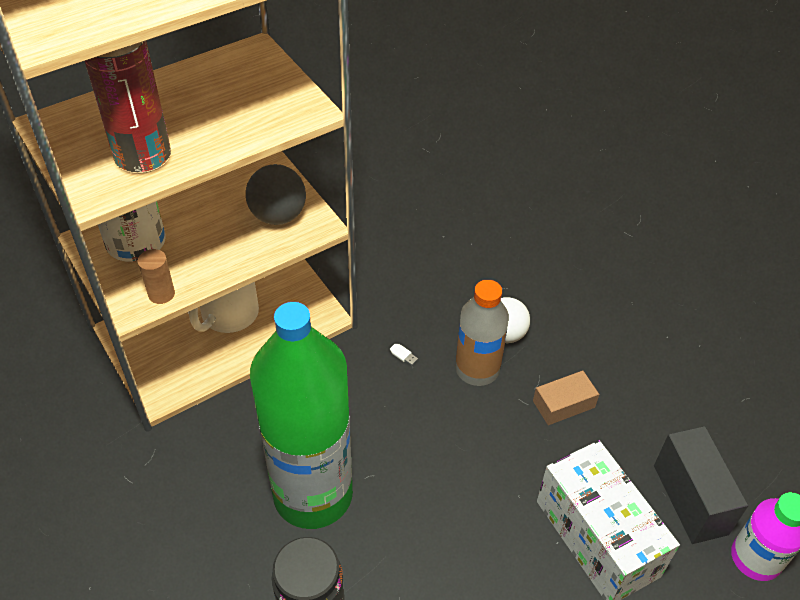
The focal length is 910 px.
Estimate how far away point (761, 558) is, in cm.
92.1
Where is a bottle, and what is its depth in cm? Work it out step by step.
Position in the image: (482, 335)
Edges: (459, 329), (505, 336)
Size in the image = sqrt((505 - 459)^2 + (336 - 329)^2) = 47 px
Physical size ≈ 5.2 cm
Depth = focal length * physical size / size in the image = 910 * 5.2 / 47 = 100.7 cm
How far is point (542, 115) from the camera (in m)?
1.43
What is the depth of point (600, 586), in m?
0.93
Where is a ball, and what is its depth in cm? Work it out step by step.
Position in the image: (275, 194)
Edges: (254, 173), (296, 215)
Size in the image = sqrt((296 - 254)^2 + (215 - 173)^2) = 59 px
Physical size ≈ 6.4 cm
Depth = focal length * physical size / size in the image = 910 * 6.4 / 59 = 98.7 cm
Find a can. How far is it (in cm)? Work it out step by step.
Position in the image: (130, 108)
Edges: (102, 119), (159, 102)
Size in the image = sqrt((159 - 102)^2 + (119 - 102)^2) = 59 px
Physical size ≈ 5.1 cm
Depth = focal length * physical size / size in the image = 910 * 5.1 / 59 = 78.7 cm
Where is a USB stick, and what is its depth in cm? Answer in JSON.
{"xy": [403, 354], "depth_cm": 112.2}
